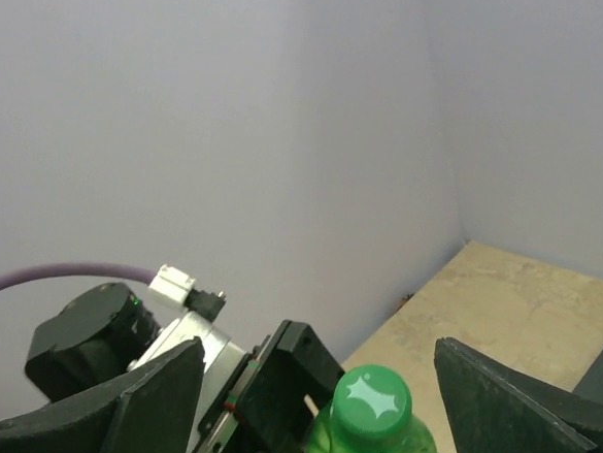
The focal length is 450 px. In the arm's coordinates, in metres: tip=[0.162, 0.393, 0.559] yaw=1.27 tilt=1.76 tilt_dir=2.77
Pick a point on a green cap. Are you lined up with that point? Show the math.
Green cap: pixel (371, 406)
Where the gripper would land, going straight down: (352, 419)
Gap right in the picture ≈ 0.008 m
Gap up in the picture ≈ 0.004 m
Picture right, in the arm's axes = (cos(yaw), sin(yaw)) = (cos(1.27), sin(1.27)) = (0.296, 0.955)
Picture up, in the arm's axes = (-sin(yaw), cos(yaw)) = (-0.955, 0.296)
Move = gap right * picture right + gap up * picture up = 0.008 * (0.296, 0.955) + 0.004 * (-0.955, 0.296) = (-0.001, 0.009) m
New position = tip + move = (0.162, 0.393) + (-0.001, 0.009) = (0.161, 0.402) m
Distance to move = sqrt((-0.001)^2 + 0.009^2) = 0.009 m
Lined up (within 0.02 m)? 0.009 < 0.02, so yes
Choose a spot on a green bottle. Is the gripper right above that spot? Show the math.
Green bottle: pixel (371, 441)
Where the gripper would land, going straight down: (352, 419)
Gap right in the picture ≈ 0.005 m
Gap up in the picture ≈ -0.005 m
Picture right, in the arm's axes = (cos(yaw), sin(yaw)) = (cos(1.27), sin(1.27)) = (0.296, 0.955)
Picture up, in the arm's axes = (-sin(yaw), cos(yaw)) = (-0.955, 0.296)
Move = gap right * picture right + gap up * picture up = 0.005 * (0.296, 0.955) + (-0.005) * (-0.955, 0.296) = (0.006, 0.003) m
New position = tip + move = (0.162, 0.393) + (0.006, 0.003) = (0.168, 0.396) m
Distance to move = sqrt(0.006^2 + 0.003^2) = 0.007 m
Lined up (within 0.02 m)? 0.007 < 0.02, so yes
